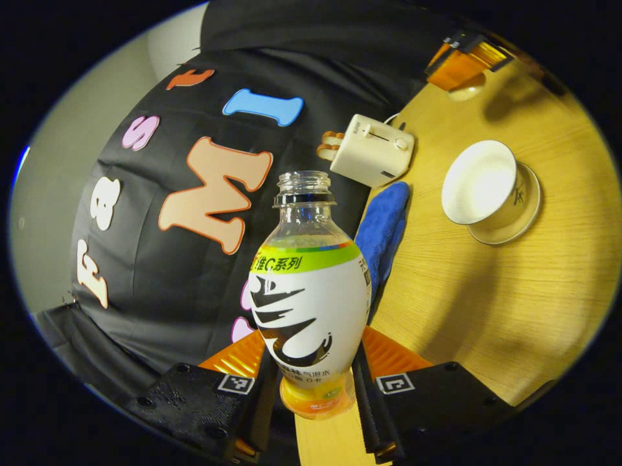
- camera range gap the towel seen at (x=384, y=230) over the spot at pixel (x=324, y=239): 28.9 cm.
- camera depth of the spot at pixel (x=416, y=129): 44.7 cm.
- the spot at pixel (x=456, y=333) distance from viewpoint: 15.8 cm.
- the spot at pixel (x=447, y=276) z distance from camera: 21.8 cm.
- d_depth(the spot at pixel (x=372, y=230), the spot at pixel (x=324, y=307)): 35.3 cm.
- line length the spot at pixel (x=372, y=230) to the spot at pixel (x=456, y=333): 30.2 cm.
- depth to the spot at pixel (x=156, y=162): 57.0 cm.
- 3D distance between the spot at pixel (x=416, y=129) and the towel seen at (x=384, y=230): 35.6 cm.
